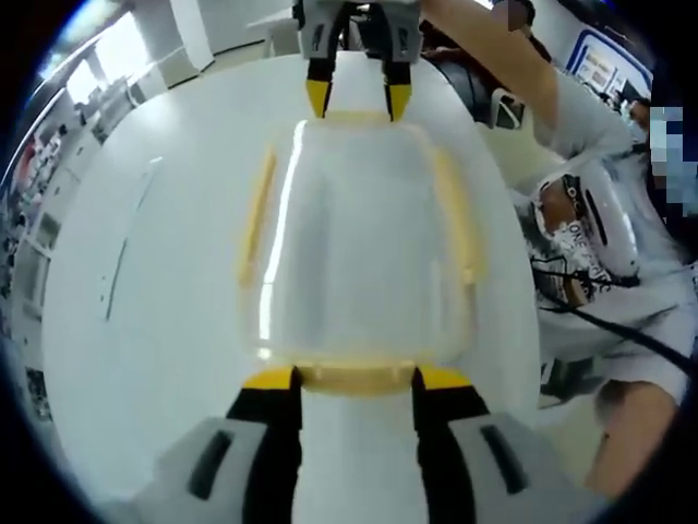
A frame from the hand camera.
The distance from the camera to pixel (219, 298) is 19.6 centimeters.
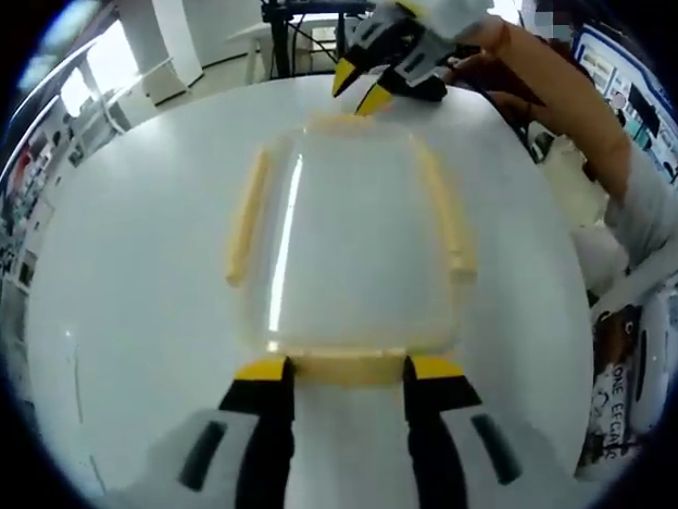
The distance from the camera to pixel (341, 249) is 14.8 centimeters.
